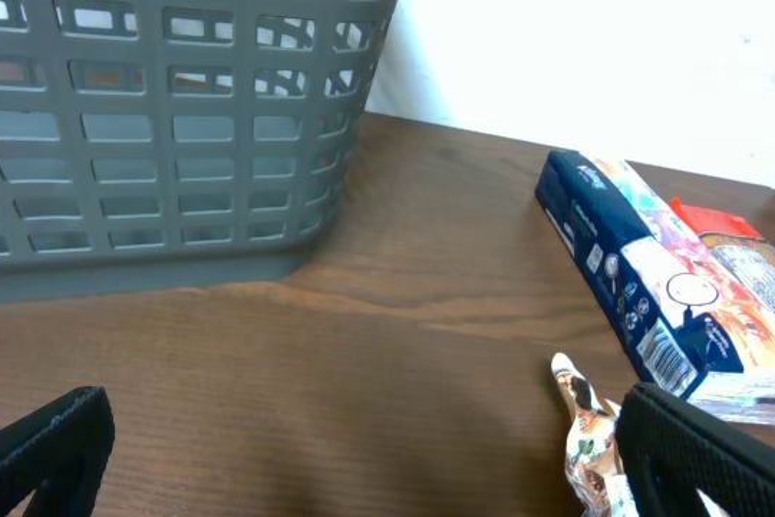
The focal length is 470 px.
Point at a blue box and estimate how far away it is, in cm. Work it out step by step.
Location: (652, 280)
Endpoints: (620, 335), (706, 249)
Size in the image = √((706 - 620)² + (335 - 249)²) = 122 px
True size ≈ 8.5 cm
Distance = focal length · true size / size in the image = 470 · 8.5 / 122 = 32.7 cm
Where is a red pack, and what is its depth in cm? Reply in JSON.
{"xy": [761, 273], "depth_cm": 37.3}
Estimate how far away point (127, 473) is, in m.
0.204
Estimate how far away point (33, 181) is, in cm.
21.3
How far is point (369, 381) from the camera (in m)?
0.266
